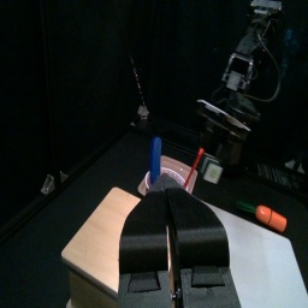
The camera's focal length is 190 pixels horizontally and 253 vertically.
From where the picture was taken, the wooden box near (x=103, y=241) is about 26.8 cm away.
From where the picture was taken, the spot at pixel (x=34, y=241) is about 36.3 cm away.
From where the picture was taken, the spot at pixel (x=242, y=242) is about 43.1 cm away.
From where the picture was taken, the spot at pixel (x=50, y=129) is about 40.3 cm away.
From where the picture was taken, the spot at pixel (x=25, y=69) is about 34.3 cm away.
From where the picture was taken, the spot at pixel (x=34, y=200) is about 41.7 cm away.
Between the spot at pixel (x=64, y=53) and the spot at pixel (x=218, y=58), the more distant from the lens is the spot at pixel (x=218, y=58).
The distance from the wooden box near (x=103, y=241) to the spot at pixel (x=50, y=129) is 24.6 cm.
